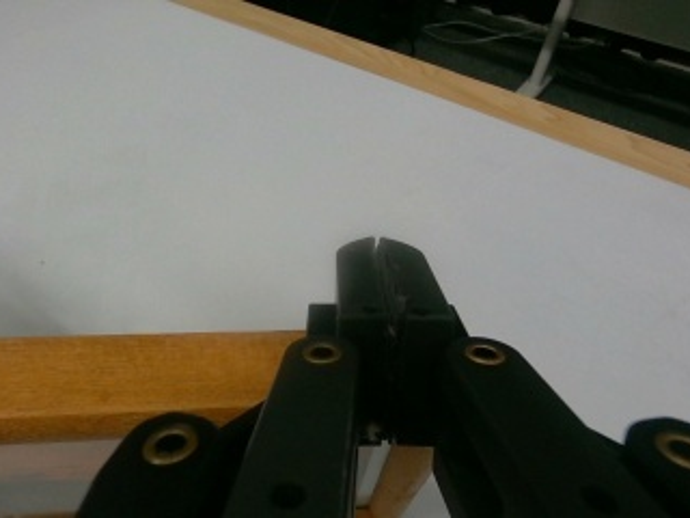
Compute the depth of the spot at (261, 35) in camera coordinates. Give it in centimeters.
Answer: about 47.5 cm
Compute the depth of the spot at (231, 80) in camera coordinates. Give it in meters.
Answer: about 0.413 m
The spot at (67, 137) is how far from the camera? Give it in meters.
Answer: about 0.347 m
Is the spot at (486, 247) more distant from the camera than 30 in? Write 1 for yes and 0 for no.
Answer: 0
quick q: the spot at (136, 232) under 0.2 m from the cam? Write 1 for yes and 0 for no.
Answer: 0
